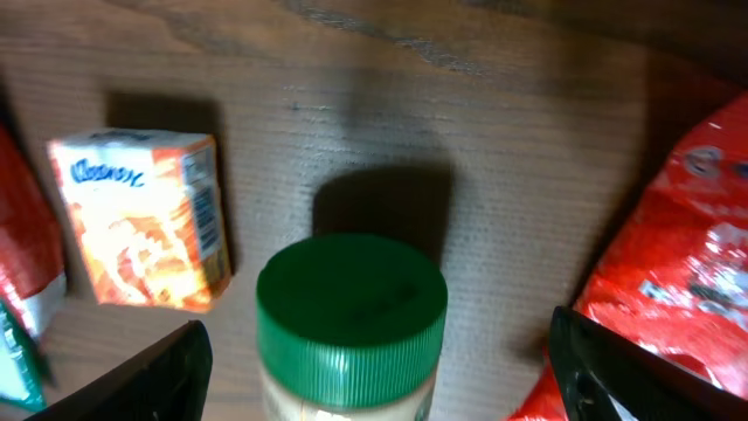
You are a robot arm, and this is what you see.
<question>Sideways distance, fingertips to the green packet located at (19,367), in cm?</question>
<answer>Left 20.9 centimetres.</answer>
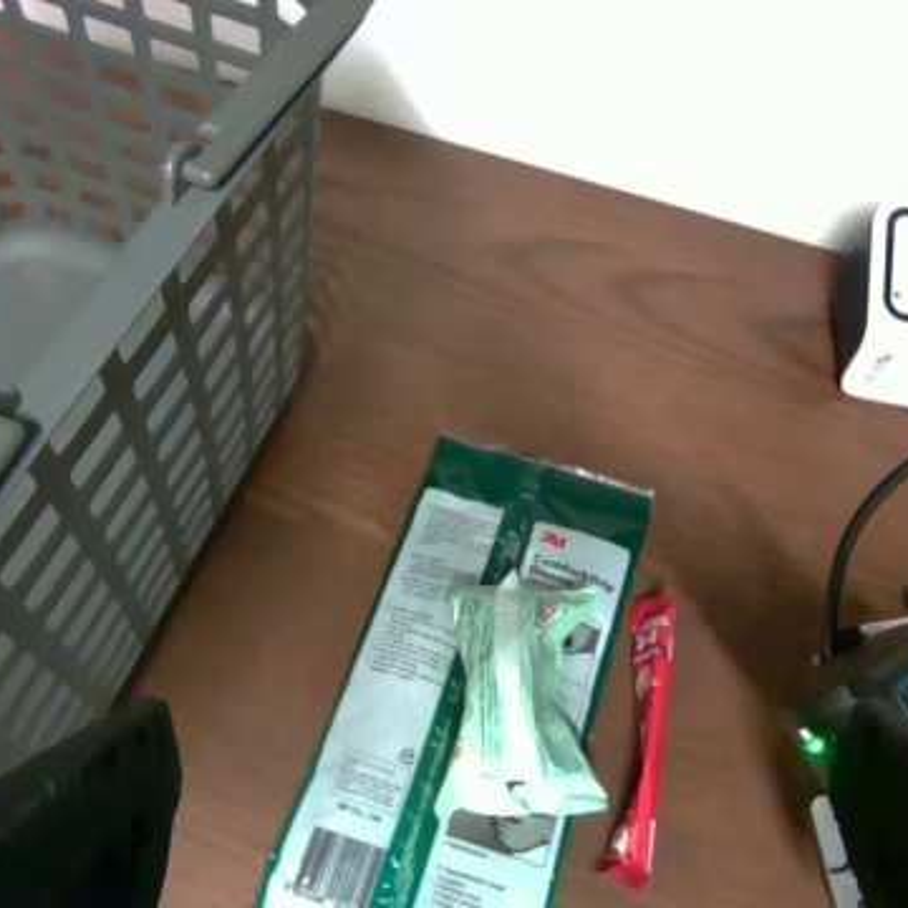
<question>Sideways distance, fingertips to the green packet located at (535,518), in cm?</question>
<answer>Right 2.3 centimetres.</answer>
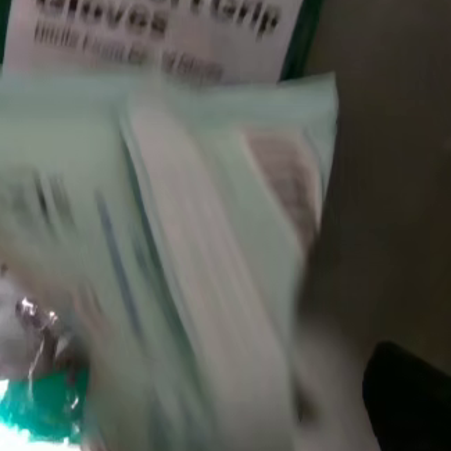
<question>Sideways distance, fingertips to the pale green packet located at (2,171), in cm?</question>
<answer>Left 3.0 centimetres.</answer>
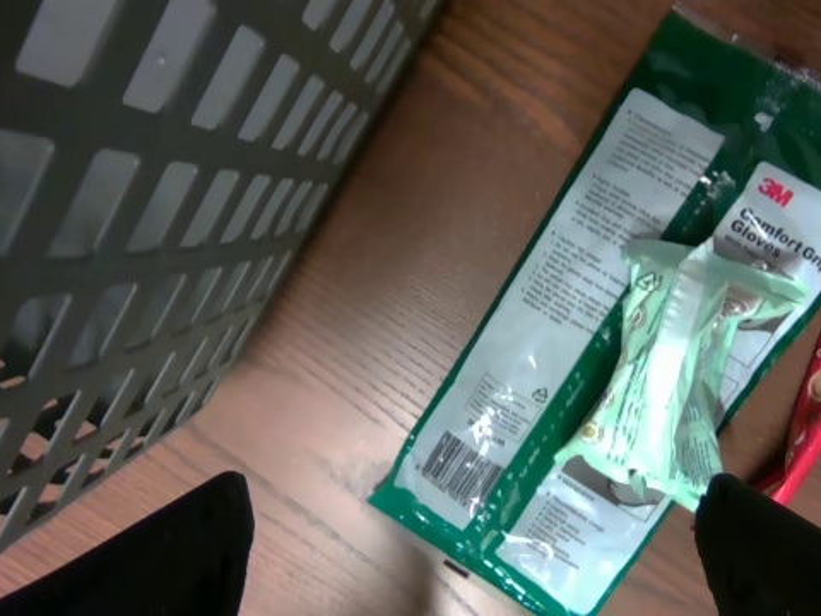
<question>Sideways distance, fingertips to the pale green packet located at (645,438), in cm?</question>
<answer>Right 7.8 centimetres.</answer>
